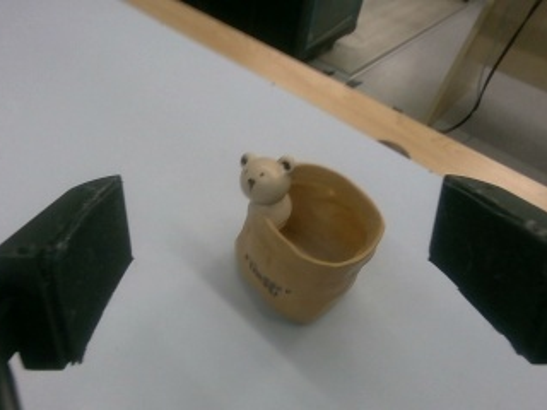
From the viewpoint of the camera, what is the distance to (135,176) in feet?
1.040

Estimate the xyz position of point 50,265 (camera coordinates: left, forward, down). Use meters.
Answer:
(0.039, 0.062, 0.011)

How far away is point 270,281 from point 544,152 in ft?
6.080

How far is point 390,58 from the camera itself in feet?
6.717

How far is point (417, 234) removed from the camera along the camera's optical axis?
315 mm

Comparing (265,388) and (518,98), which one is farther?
(518,98)

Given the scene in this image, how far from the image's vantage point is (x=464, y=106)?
1797 millimetres

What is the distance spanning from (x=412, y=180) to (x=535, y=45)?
48.01 inches

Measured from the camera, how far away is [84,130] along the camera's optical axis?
0.347m

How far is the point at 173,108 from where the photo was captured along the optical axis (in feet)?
1.271

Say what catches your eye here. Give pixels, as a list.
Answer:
- cup [310,245]

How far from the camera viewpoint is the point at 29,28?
0.457 m

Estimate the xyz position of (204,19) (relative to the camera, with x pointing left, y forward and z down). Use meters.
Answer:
(0.108, 0.572, -0.289)

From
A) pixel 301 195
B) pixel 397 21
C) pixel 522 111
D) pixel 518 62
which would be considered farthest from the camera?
pixel 397 21

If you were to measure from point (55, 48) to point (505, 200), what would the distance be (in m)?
0.507

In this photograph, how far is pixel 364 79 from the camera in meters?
1.869

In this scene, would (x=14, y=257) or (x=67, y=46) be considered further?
(x=67, y=46)

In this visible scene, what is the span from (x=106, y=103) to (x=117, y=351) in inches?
10.36
